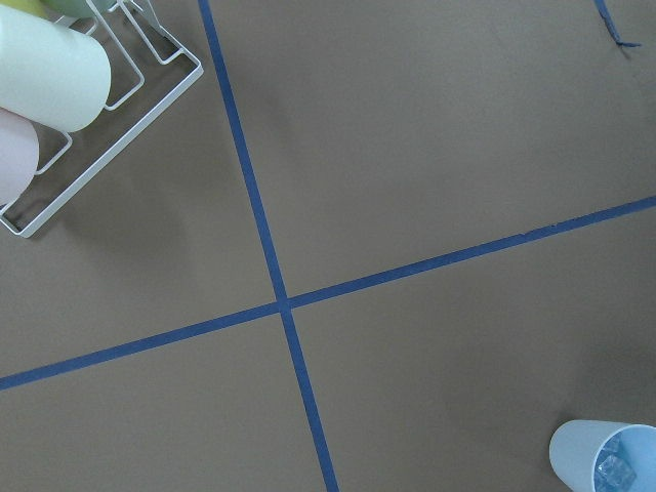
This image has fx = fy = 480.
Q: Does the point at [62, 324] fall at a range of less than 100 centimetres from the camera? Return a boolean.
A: True
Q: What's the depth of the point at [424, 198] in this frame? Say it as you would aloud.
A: Forty-five centimetres
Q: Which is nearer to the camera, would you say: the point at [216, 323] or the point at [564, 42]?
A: The point at [216, 323]
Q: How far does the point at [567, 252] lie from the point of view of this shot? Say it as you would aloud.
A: Forty-five centimetres
